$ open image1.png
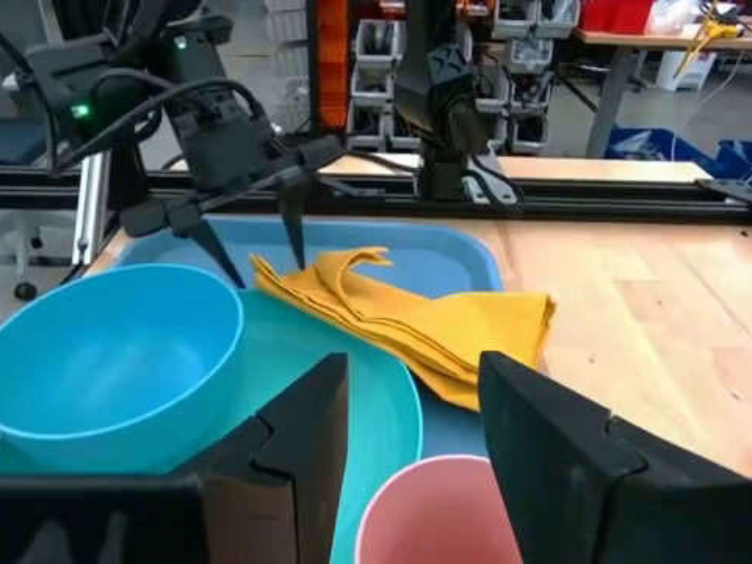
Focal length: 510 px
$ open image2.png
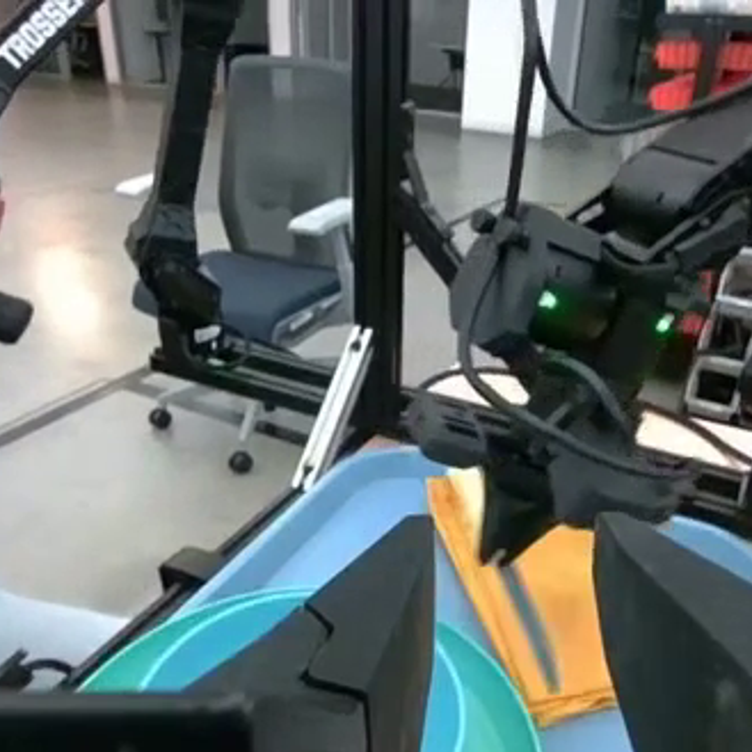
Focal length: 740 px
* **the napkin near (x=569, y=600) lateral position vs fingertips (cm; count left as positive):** -7.8
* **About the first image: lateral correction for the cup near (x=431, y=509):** right
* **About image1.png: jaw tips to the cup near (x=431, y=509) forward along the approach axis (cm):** 7.7
